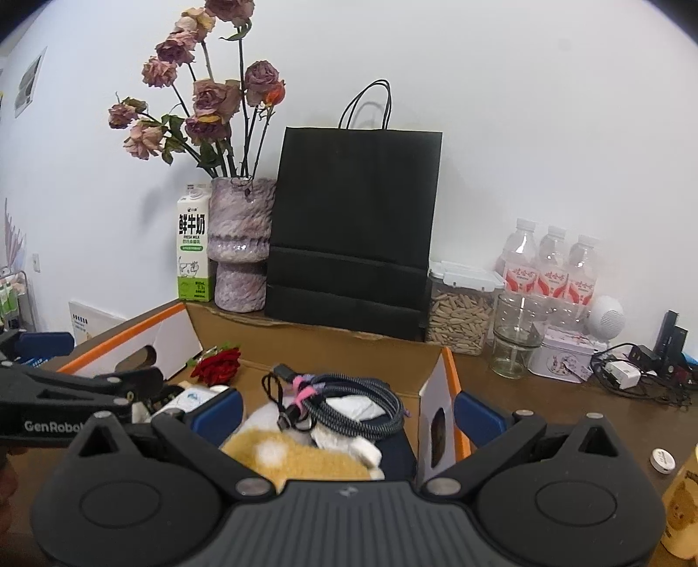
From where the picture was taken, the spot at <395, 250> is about 46 cm away.
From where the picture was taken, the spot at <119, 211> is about 72 cm away.
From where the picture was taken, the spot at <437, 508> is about 5 cm away.
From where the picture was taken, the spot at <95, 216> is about 76 cm away.
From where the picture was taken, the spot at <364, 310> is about 50 cm away.
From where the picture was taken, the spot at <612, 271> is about 47 cm away.
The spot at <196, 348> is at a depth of 39 cm.
